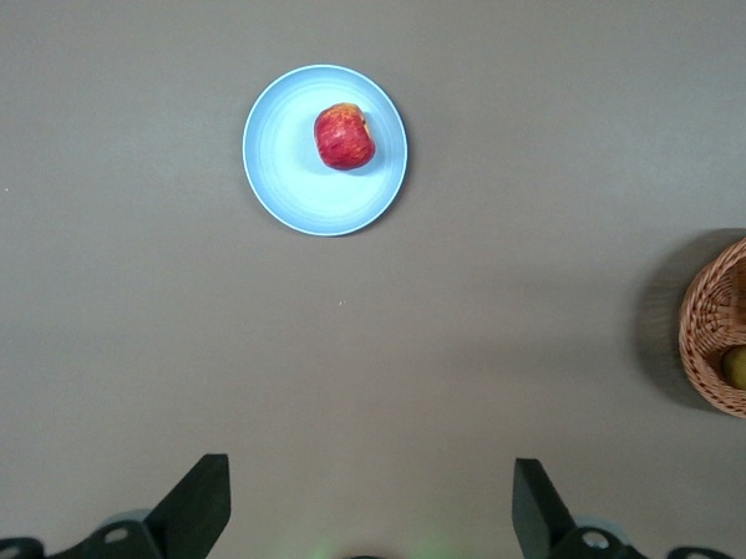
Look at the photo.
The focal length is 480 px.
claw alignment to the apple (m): left: 0.054 / up: 0.206
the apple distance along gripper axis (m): 0.380
